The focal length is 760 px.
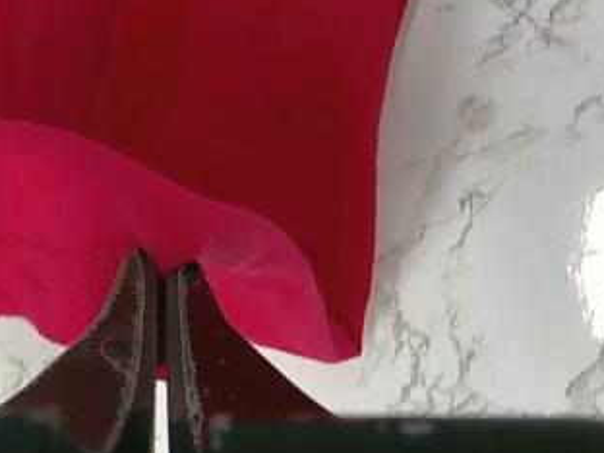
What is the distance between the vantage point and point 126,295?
0.391 feet

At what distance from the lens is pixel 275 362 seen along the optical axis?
30.7 cm

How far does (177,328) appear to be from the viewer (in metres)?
0.106

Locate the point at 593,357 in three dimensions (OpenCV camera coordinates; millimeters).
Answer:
(97, 44, 279)

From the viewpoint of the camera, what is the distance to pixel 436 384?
0.294 meters

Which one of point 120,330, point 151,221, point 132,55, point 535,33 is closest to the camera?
point 120,330

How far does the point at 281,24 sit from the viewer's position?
0.888 ft

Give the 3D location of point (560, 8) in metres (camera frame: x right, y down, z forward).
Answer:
(0.084, -0.072, 0.261)

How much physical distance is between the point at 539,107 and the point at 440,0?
4.9 cm

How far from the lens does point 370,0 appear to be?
0.868 ft

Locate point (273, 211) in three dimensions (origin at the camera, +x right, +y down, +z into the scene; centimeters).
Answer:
(-1.1, -0.6, 28.3)

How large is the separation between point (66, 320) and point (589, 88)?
186 mm

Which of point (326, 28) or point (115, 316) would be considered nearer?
point (115, 316)

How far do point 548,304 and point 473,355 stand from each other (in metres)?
0.032

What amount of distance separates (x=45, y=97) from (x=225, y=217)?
17.1cm

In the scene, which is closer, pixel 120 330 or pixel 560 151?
pixel 120 330

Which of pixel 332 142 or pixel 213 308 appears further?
pixel 332 142

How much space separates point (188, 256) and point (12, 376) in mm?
229

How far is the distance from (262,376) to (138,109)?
0.217 meters

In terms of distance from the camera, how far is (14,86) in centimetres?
30.4

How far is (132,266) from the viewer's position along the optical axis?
13.5 centimetres

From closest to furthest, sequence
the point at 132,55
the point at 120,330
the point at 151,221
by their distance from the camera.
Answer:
1. the point at 120,330
2. the point at 151,221
3. the point at 132,55

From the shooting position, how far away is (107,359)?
3.63 inches
